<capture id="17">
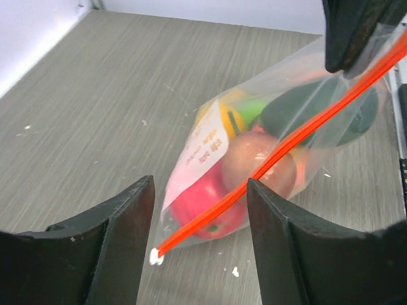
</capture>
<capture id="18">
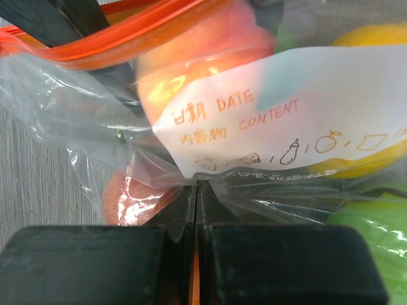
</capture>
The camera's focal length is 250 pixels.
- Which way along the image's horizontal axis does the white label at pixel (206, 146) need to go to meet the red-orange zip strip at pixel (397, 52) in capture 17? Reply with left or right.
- right
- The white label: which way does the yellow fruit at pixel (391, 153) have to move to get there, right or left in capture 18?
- left
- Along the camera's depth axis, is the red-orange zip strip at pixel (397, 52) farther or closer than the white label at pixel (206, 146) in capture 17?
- closer
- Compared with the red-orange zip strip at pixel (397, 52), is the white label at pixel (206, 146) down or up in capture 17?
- down
